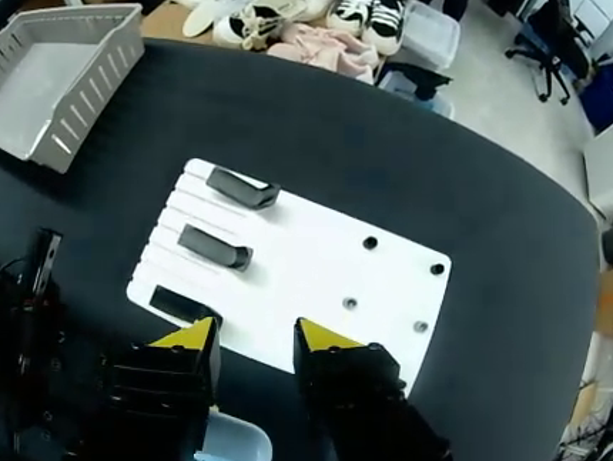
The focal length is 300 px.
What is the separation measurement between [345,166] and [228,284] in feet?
0.565

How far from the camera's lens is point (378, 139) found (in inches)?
13.09

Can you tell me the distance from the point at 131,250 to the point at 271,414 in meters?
0.215

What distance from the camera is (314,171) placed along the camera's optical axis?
1.022ft

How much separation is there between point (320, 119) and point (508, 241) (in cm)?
28.6

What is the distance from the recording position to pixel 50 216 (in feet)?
0.852

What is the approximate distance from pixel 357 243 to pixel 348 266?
0.024 metres

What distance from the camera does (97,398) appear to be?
0.224 meters

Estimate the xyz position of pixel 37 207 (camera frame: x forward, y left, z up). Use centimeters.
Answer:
(25.9, 32.5, 2.1)

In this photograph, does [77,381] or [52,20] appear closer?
[77,381]

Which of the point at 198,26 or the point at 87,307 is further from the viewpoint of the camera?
the point at 198,26

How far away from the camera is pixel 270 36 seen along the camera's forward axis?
0.625 metres

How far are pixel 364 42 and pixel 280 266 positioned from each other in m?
0.658

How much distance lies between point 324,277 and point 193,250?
12.2 centimetres

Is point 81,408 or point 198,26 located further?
point 198,26

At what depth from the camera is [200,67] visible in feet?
1.082

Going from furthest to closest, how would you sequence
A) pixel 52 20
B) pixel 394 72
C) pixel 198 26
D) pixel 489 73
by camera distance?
pixel 489 73
pixel 394 72
pixel 198 26
pixel 52 20

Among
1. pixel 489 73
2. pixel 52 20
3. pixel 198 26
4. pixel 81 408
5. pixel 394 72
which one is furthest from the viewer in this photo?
pixel 489 73

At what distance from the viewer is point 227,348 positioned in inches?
10.22

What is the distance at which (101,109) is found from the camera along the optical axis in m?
0.297

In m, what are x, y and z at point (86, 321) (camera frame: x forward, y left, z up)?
(0.242, 0.223, -0.102)

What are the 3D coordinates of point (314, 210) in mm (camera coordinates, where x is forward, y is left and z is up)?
(293, -8, 19)

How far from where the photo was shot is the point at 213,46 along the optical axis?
1.122 feet
